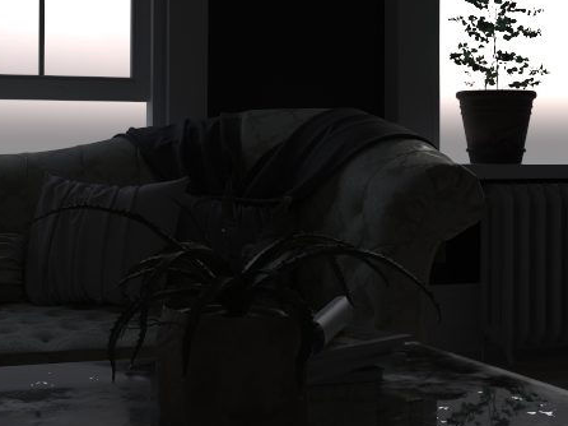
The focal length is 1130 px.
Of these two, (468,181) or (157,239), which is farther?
(157,239)

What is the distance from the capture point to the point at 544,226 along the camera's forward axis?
5285mm

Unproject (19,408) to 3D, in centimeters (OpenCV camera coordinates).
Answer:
(-43, 32, 183)

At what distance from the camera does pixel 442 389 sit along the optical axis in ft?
6.67

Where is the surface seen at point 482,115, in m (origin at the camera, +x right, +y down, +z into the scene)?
(0.92, -0.45, 5.29)

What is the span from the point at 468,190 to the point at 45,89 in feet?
6.44

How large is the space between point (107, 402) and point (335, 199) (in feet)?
6.86

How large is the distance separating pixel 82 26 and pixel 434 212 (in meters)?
1.95

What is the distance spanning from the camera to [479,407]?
1.90 m

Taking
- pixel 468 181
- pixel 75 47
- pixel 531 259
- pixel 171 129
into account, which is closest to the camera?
pixel 468 181

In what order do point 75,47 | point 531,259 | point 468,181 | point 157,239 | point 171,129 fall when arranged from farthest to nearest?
point 531,259, point 75,47, point 171,129, point 157,239, point 468,181

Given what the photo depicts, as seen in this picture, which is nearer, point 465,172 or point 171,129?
point 465,172

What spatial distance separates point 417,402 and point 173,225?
207 centimetres

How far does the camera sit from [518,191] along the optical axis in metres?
5.28

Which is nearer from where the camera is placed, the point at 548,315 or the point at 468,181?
the point at 468,181

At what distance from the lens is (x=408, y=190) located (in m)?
3.55

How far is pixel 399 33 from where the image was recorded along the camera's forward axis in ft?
17.1

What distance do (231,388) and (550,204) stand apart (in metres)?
4.01

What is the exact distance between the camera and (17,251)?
3881 millimetres

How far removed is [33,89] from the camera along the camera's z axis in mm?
4649

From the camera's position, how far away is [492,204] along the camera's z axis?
5.31 metres

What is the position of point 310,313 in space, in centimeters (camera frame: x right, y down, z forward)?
(3, 13, 155)

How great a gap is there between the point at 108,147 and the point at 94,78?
1.99 ft
